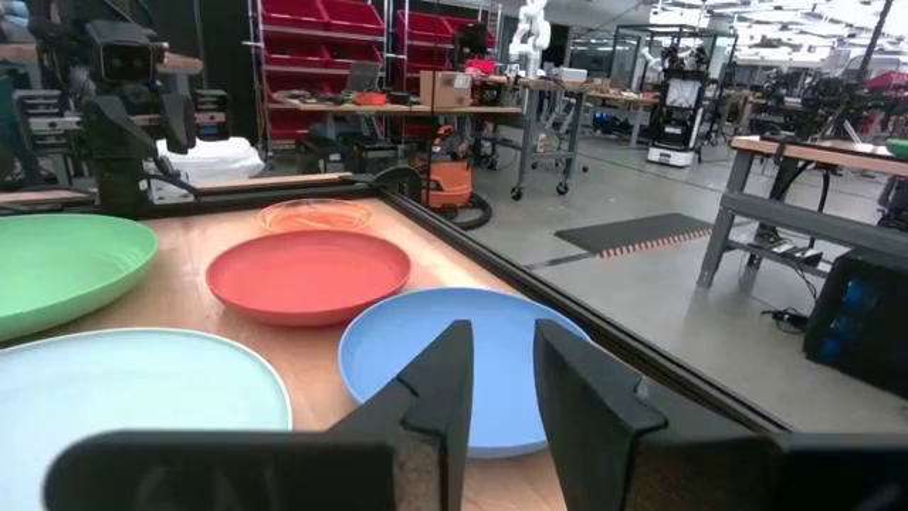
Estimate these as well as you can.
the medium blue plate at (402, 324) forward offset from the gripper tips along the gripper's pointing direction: 249 millimetres
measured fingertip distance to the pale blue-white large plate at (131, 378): 327 millimetres
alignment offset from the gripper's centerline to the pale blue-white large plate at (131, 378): Left: 240 millimetres / down: 137 millimetres
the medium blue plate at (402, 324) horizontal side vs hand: Left
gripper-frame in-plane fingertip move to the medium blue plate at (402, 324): Left: 57 millimetres / down: 133 millimetres
